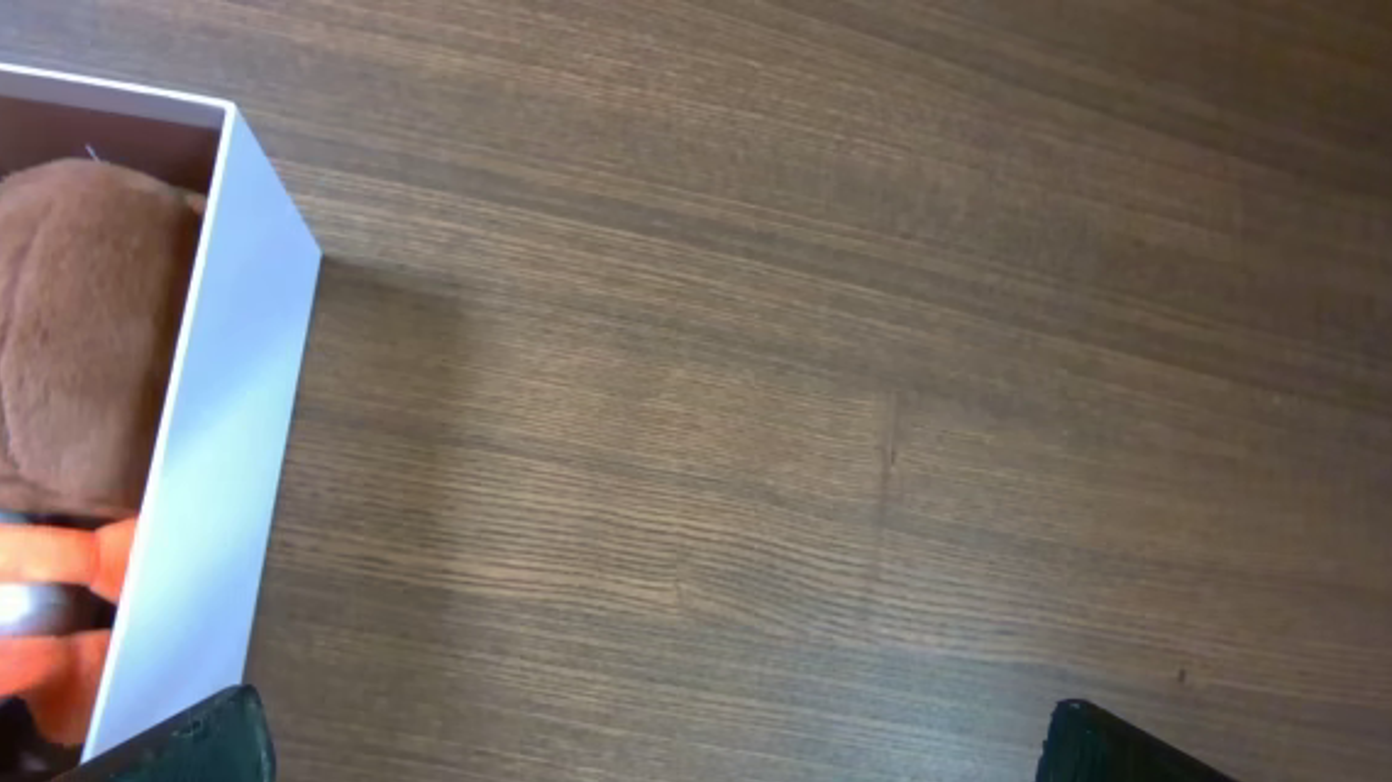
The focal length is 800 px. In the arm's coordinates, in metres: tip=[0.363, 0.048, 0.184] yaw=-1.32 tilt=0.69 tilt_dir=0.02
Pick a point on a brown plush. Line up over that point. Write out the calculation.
Brown plush: at (50, 350)
Where the gripper would land: (568, 664)
Error right in the picture ≈ -0.140 m
Error up in the picture ≈ 0.079 m
Picture right, in the arm's axes = (cos(yaw), sin(yaw)) = (cos(-1.32), sin(-1.32)) = (0.248, -0.969)
Picture up, in the arm's axes = (-sin(yaw), cos(yaw)) = (0.969, 0.248)
Move = error right × picture right + error up × picture up = -0.140 × (0.248, -0.969) + 0.079 × (0.969, 0.248) = (0.042, 0.155) m
Goal = tip + move = (0.363, 0.048) + (0.042, 0.155) = (0.405, 0.203) m
Distance to move = √(0.042² + 0.155²) = 0.161 m
Lined up before moving (within 0.02 m)? 0.161 ≥ 0.02, so no
